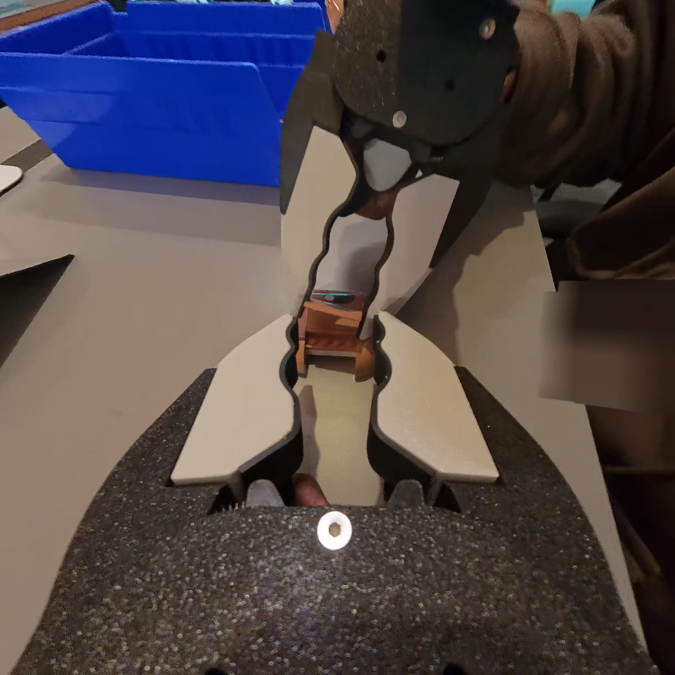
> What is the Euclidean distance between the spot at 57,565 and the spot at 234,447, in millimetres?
roughly 152 mm
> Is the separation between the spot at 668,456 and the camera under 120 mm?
no
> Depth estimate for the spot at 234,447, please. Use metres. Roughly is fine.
It's about 0.07 m away.
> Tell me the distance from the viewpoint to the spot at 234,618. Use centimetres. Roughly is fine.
The camera is 4 cm from the spot at 234,618.
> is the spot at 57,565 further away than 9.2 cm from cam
yes
